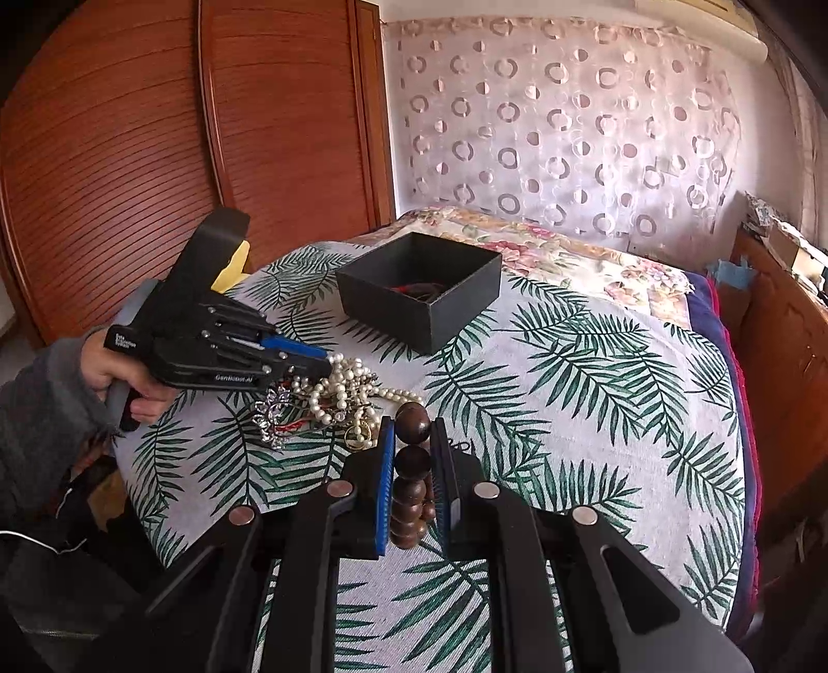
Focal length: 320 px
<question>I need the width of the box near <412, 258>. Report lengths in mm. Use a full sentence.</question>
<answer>The width across the box near <412, 258> works out to 159 mm.</answer>
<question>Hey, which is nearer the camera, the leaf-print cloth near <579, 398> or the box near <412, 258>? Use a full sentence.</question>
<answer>In the depth comparison of the leaf-print cloth near <579, 398> and the box near <412, 258>, the closer one is the leaf-print cloth.</answer>
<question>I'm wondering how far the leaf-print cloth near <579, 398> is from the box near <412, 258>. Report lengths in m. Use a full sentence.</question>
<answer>Between the box near <412, 258> and the leaf-print cloth near <579, 398>, the distance is 0.262 m.</answer>
